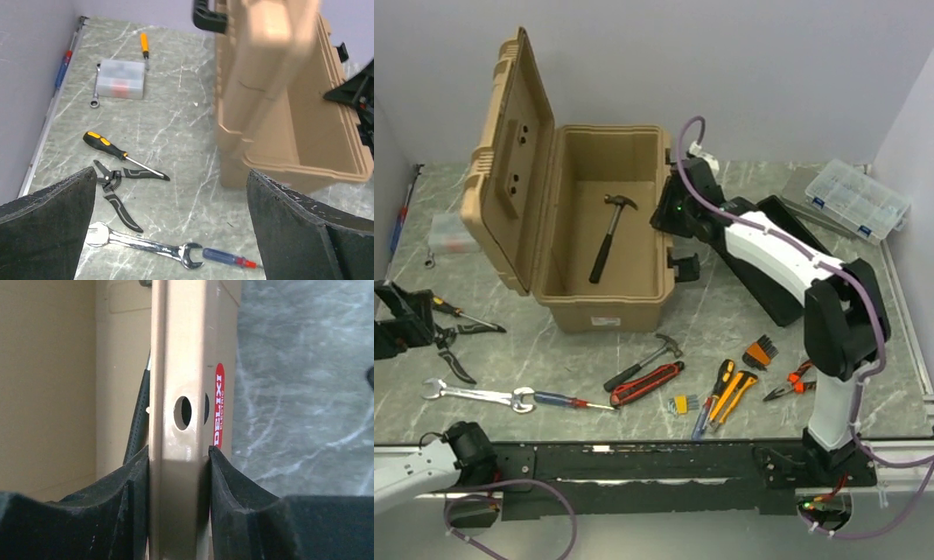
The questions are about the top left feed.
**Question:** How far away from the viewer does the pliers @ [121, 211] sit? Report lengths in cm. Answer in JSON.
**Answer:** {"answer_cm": 48.6}

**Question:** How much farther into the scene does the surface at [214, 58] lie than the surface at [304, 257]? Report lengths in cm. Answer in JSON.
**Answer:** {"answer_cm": 66.2}

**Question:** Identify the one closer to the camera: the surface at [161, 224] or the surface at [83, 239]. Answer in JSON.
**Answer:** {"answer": "surface at [83, 239]"}

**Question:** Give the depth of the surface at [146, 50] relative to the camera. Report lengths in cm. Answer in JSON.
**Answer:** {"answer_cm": 69.1}

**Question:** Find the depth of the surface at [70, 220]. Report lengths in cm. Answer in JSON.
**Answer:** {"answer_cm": 11.0}

